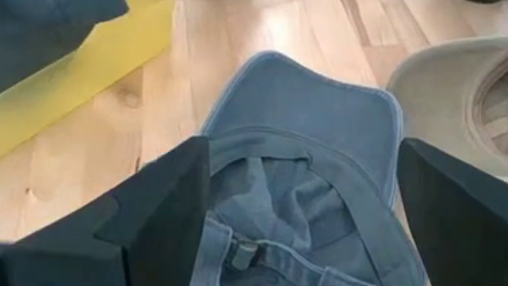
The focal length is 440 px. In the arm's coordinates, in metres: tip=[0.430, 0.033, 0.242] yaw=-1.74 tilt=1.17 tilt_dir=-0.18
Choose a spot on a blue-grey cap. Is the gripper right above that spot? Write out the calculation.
Blue-grey cap: at (293, 186)
Going straight down, the gripper lands: below the picture
Offset right in the picture ≈ 0.017 m
Offset up in the picture ≈ 0.139 m
Picture right, in the arm's axes = (cos(yaw), sin(yaw)) = (cos(-1.74), sin(-1.74)) = (-0.168, -0.986)
Picture up, in the arm's axes = (-sin(yaw), cos(yaw)) = (0.986, -0.168)
Move = offset right × picture right + offset up × picture up = 0.017 × (-0.168, -0.986) + 0.139 × (0.986, -0.168) = (0.134, -0.040) m
Target = tip + move = (0.430, 0.033) + (0.134, -0.040) = (0.564, -0.007) m
Length of the move = √(0.134² + (-0.040)²) = 0.140 m
Lined up (within 0.02 m)? 0.140 ≥ 0.02, so no
